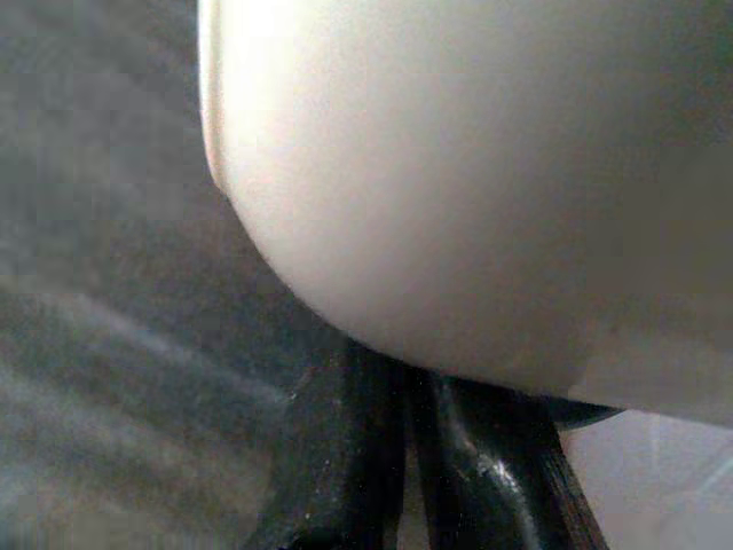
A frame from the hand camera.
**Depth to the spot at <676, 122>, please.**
Approximately 0.050 m.

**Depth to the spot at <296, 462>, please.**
Approximately 0.056 m.

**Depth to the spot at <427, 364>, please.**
Approximately 0.062 m.

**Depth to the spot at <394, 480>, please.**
Approximately 0.061 m.

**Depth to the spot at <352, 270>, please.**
Approximately 0.057 m.

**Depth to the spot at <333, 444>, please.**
Approximately 0.055 m.

